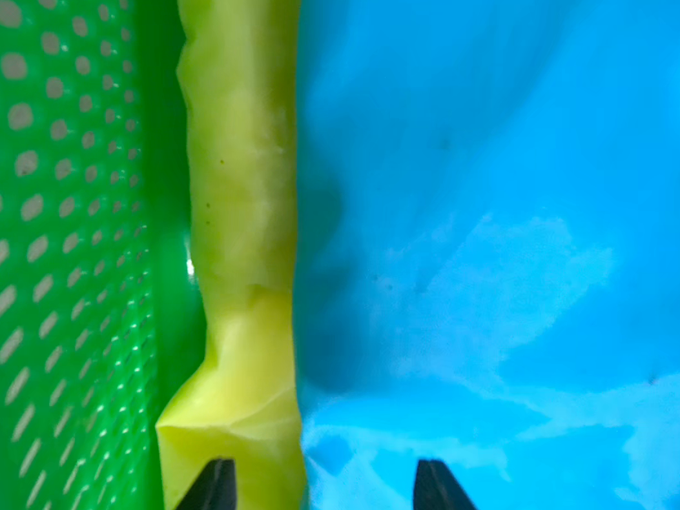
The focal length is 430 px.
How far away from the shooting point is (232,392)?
0.126 metres

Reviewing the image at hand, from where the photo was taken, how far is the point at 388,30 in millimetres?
86

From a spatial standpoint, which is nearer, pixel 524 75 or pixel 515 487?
pixel 524 75

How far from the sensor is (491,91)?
0.294 feet

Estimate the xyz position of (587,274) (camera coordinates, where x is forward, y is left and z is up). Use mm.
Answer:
(105, -60, -4)

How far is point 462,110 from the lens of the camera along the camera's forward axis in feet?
0.300

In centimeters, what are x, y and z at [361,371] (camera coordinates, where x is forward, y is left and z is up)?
(11.6, -0.6, -2.9)

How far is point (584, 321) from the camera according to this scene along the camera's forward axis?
0.110m

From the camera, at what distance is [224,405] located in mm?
127

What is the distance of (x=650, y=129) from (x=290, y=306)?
0.095 meters

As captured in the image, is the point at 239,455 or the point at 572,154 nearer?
the point at 572,154

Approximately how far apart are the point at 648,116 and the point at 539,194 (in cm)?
2.8

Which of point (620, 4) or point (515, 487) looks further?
point (515, 487)

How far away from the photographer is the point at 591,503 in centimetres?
13.7

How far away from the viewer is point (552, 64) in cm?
8.8

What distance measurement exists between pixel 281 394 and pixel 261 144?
2.63 inches

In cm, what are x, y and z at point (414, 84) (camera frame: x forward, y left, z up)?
(9.0, -1.6, 3.4)

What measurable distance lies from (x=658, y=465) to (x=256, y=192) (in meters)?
0.138

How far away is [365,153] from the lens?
3.75 inches

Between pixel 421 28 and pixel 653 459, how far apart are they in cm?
13.2

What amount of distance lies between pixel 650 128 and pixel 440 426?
0.087 meters
